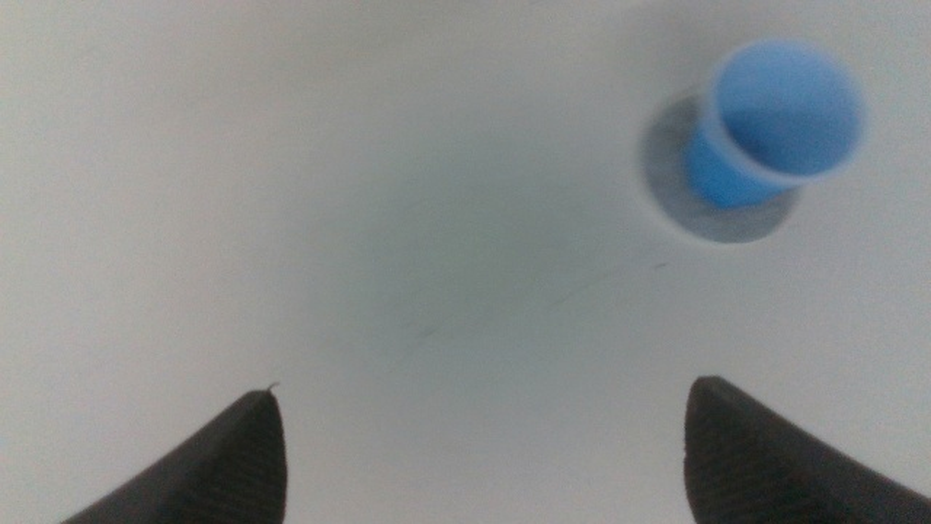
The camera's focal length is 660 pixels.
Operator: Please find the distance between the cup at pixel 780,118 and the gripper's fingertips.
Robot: 282 mm
